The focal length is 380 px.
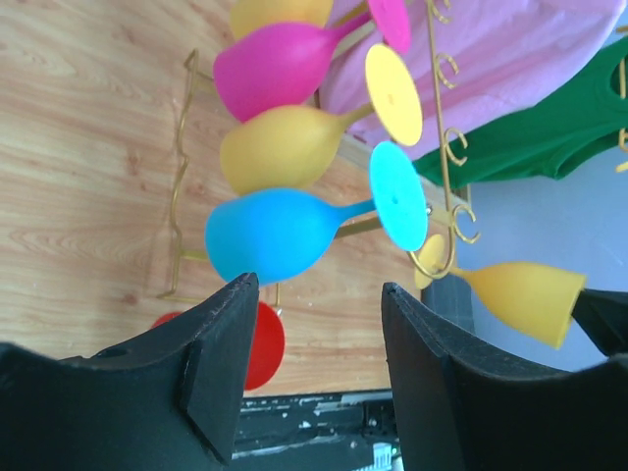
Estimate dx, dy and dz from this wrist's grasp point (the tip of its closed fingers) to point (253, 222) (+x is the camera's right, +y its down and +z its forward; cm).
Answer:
(-5.1, -3.2, 15.0)

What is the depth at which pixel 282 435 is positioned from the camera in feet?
1.790

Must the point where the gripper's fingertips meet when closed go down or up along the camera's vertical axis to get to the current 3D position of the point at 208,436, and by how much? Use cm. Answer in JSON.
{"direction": "down", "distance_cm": 2.6}

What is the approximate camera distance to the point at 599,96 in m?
0.680

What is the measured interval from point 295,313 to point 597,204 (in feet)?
2.228

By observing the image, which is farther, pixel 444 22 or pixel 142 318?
pixel 444 22

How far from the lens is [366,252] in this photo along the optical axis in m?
0.746

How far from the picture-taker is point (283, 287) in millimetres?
599

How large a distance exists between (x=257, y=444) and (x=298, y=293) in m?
0.222

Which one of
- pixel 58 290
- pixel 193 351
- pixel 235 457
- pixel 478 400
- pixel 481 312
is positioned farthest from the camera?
pixel 481 312

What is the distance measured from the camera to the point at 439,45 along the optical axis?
525 millimetres

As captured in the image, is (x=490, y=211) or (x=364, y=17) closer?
(x=364, y=17)

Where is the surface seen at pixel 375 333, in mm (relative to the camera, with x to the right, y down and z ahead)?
(104, 176, 718)

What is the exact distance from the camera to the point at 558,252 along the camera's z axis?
837 mm

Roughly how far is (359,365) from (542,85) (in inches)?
19.90

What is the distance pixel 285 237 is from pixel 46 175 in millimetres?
308

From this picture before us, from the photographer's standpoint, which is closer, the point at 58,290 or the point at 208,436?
the point at 208,436

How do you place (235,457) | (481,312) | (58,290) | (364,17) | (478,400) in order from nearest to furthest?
(478,400)
(364,17)
(58,290)
(235,457)
(481,312)

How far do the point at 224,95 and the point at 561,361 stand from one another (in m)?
0.832

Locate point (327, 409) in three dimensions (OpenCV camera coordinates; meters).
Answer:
(0.012, 0.273, 0.611)

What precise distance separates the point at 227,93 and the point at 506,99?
1.167 ft

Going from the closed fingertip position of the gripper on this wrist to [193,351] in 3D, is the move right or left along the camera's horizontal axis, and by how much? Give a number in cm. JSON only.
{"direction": "left", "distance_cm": 2.5}

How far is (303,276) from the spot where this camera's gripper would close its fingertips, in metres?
0.482

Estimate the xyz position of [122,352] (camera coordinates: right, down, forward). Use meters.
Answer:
(-0.038, 0.022, 0.073)

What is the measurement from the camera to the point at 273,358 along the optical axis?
382mm

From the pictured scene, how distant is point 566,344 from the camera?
79.0 centimetres

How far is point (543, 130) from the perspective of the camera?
71.8 centimetres
